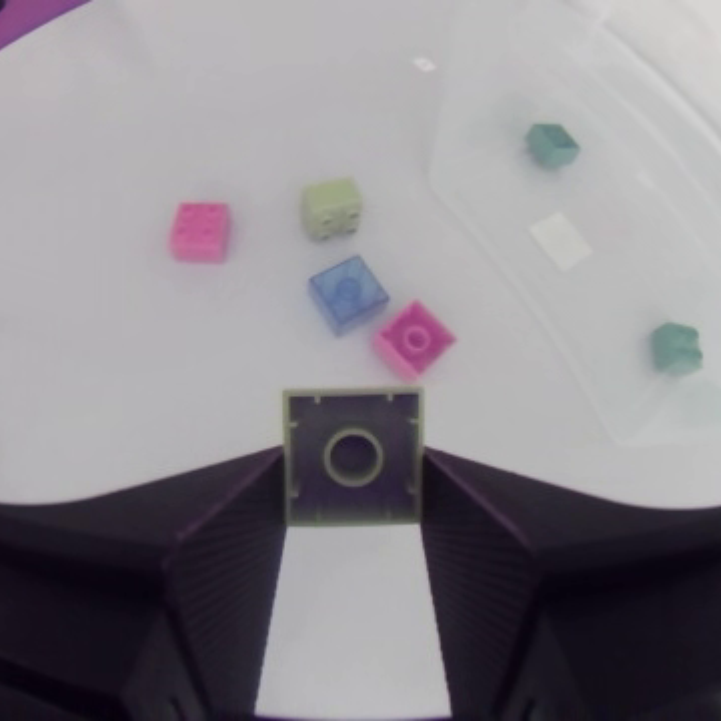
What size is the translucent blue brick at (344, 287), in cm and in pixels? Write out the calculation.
Real size ~ 3.4 cm
Edge pixels: (333, 267), (364, 321)
Apparent size = sqrt((364 - 333)**2 + (321 - 267)**2) = 62 px
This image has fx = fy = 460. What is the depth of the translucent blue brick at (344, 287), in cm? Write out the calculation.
Distance = focal length * real size / apparent size = 460 * 3.4 / 62 = 25.2 cm
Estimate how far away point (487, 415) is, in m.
0.248
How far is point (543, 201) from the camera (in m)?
0.313
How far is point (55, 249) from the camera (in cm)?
25.2
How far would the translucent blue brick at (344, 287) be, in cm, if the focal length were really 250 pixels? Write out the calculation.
Distance = focal length * real size / apparent size = 250 * 3.4 / 62 = 13.7 cm
